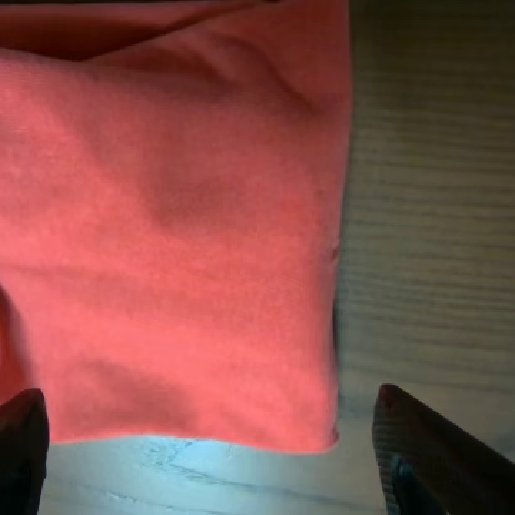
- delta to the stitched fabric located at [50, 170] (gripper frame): left: 0.055 meters, up: 0.031 meters, forward: 0.085 meters
